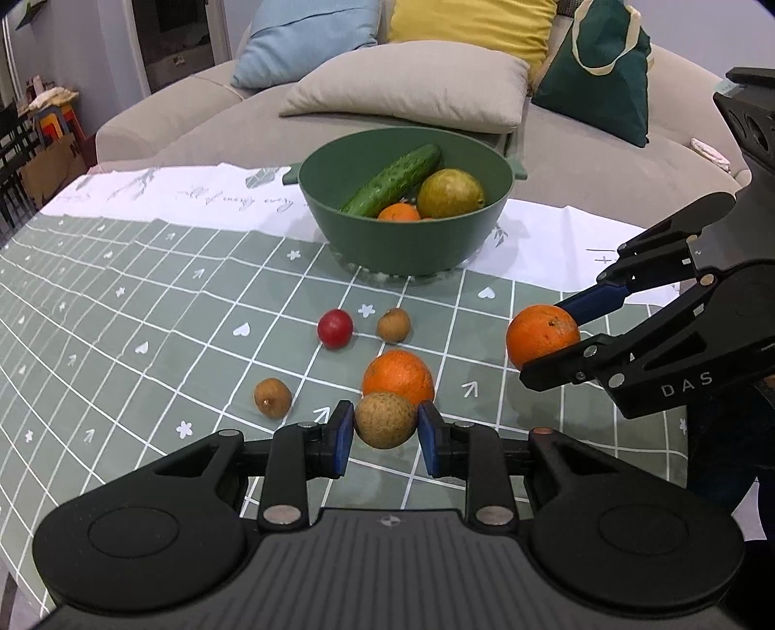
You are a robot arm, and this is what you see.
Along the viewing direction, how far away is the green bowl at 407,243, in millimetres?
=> 259mm
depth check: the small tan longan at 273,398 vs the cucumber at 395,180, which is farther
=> The cucumber
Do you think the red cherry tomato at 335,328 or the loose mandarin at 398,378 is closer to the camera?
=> The loose mandarin
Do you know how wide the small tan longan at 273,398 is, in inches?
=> 1.1in
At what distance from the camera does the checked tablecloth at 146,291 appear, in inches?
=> 12.8in
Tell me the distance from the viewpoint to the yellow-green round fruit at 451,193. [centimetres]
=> 32.0cm
